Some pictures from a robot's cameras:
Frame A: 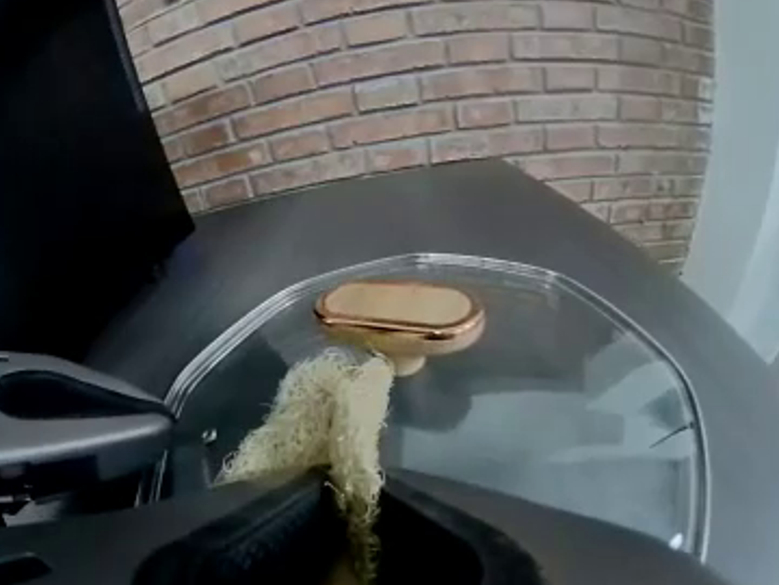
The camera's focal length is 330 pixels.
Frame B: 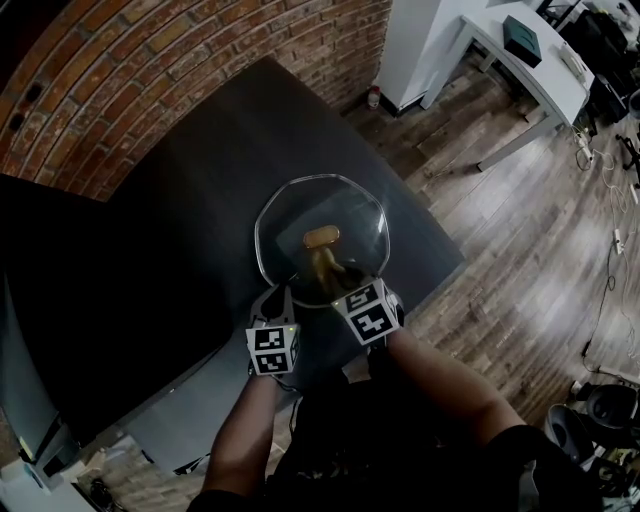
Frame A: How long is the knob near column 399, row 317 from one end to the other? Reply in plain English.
The length of the knob near column 399, row 317 is about 0.066 metres.
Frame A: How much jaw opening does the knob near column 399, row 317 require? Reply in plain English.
The real-world width of the knob near column 399, row 317 is close to 0.044 metres.
